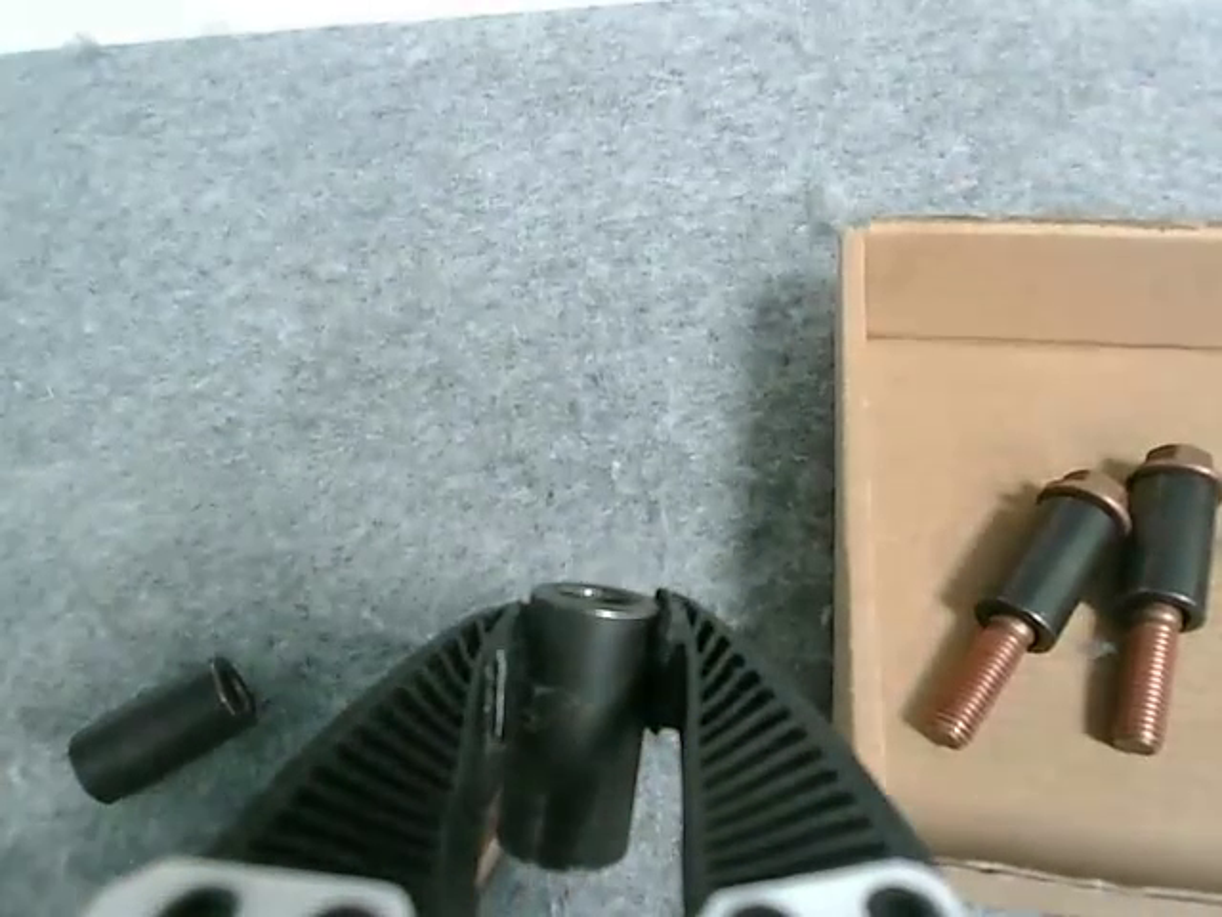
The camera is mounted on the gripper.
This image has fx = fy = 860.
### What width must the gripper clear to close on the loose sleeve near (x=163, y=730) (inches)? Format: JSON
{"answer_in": 0.7}

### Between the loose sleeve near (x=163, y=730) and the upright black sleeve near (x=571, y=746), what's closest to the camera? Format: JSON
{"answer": "upright black sleeve"}

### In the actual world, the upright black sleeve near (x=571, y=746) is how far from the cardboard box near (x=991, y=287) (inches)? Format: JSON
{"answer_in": 7.0}

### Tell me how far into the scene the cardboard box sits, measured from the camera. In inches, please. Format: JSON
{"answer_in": 9.1}

